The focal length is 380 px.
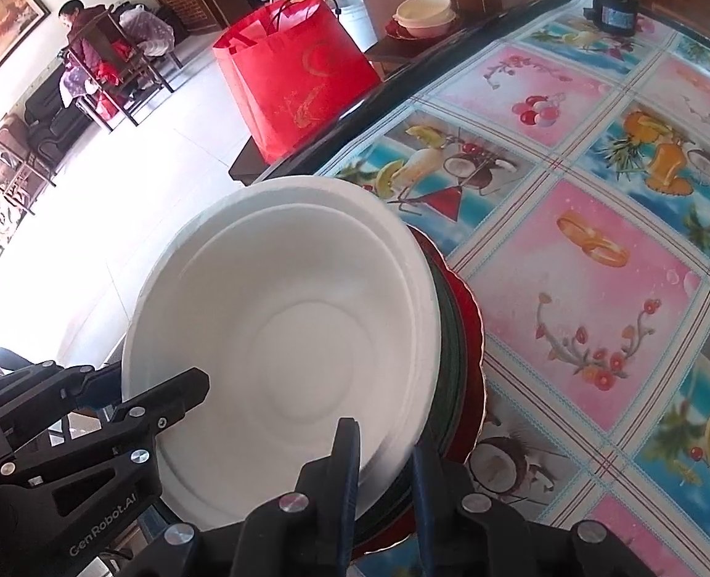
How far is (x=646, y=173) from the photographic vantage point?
211mm

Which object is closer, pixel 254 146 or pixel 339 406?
pixel 339 406

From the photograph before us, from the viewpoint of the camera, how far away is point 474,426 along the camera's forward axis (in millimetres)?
141

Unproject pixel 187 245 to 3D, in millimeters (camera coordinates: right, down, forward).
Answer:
(-80, -22, 169)

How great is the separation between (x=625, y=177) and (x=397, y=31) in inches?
33.36

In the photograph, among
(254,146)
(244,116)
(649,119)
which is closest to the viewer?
(649,119)

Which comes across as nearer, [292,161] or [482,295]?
[482,295]

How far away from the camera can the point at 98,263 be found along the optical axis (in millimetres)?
1674

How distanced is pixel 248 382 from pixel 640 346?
21.5 centimetres

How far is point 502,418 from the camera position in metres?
0.180

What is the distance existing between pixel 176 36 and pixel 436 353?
4544mm

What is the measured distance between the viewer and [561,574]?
0.052 metres

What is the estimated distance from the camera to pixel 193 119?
1978 millimetres

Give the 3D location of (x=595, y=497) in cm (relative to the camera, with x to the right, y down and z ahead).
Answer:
(12.3, 10.4, 14.4)

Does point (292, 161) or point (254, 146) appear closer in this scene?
point (292, 161)

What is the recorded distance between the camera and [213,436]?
163mm

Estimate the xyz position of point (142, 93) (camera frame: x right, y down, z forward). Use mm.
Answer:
(-1800, -1692, 2544)

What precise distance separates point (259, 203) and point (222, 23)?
12.361ft

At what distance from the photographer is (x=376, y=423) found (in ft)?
0.470

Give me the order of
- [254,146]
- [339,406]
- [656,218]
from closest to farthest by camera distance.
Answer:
[339,406]
[656,218]
[254,146]

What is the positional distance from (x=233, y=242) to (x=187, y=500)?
0.120m

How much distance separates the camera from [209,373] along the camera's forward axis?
0.176 m

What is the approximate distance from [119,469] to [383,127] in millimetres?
304
